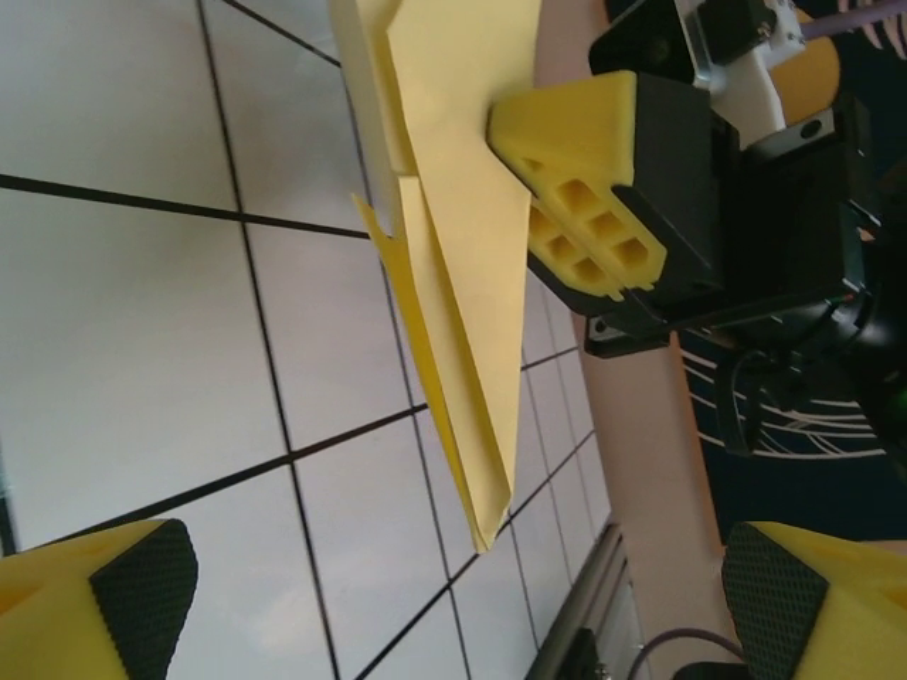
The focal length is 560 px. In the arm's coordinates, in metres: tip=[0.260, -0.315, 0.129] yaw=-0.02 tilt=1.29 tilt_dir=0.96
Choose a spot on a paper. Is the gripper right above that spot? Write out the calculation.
Paper: pixel (427, 63)
Going straight down, the gripper lands at: (46, 570)
Offset right in the image: about -0.009 m, after correcting for the viewing angle (in raw pixels, the point is right of the landing spot)
Offset up in the image: about 0.111 m
Image right, in the arm's axes = (cos(yaw), sin(yaw)) = (cos(-0.02), sin(-0.02)) = (1.000, -0.020)
Image up, in the arm's axes = (-sin(yaw), cos(yaw)) = (0.020, 1.000)
Move = offset right * image right + offset up * image up = -0.009 * (1.000, -0.020) + 0.111 * (0.020, 1.000) = (-0.007, 0.111) m
Target = tip + move = (0.260, -0.315) + (-0.007, 0.111) = (0.253, -0.204) m
Distance to move = sqrt((-0.007)^2 + 0.111^2) = 0.111 m
Lined up (within 0.02 m)? 0.111 >= 0.02, so no
